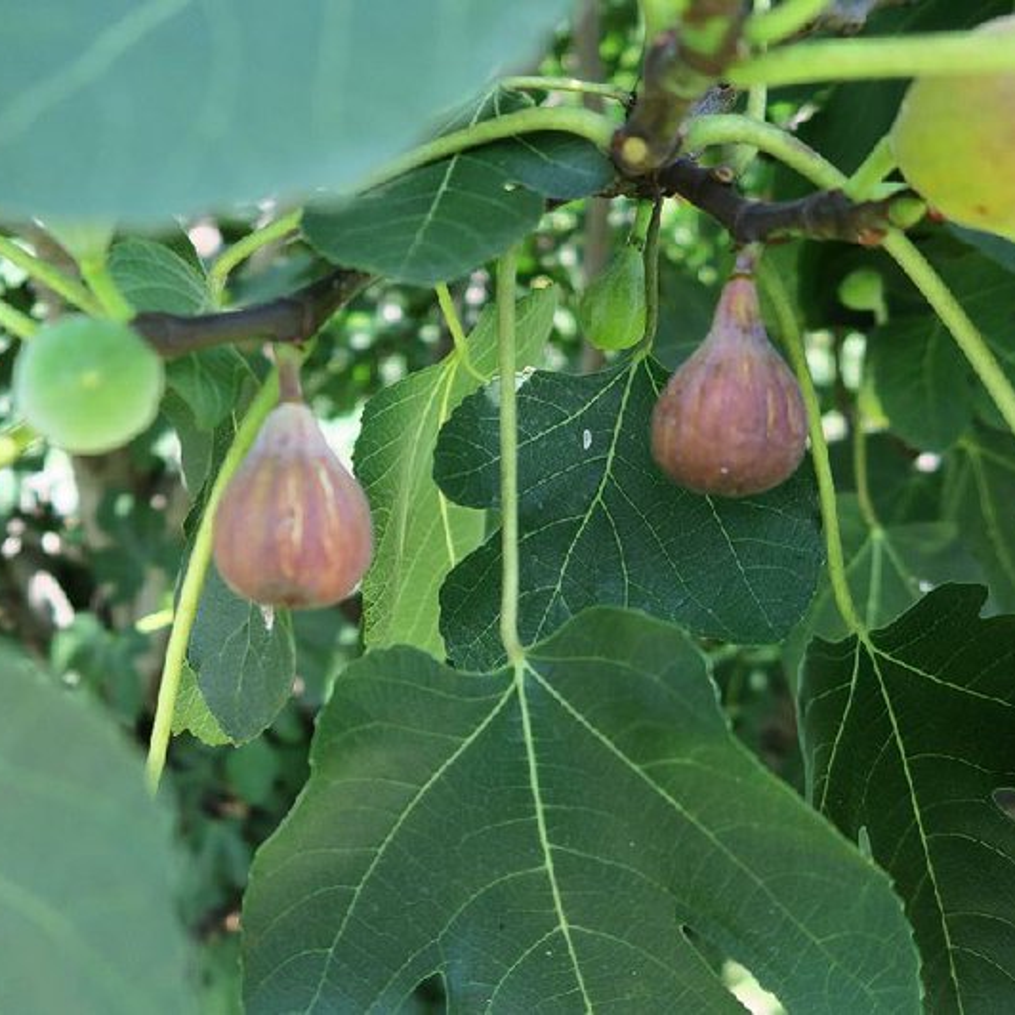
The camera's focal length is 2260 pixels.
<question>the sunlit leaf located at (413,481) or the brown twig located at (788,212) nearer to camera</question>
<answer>brown twig</answer>
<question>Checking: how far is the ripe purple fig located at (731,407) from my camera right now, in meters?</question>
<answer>0.552</answer>
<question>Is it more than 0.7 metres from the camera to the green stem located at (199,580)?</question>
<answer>Nope.</answer>
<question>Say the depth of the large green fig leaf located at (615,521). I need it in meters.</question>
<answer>0.606</answer>
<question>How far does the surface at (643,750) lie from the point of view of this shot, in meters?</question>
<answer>0.533</answer>
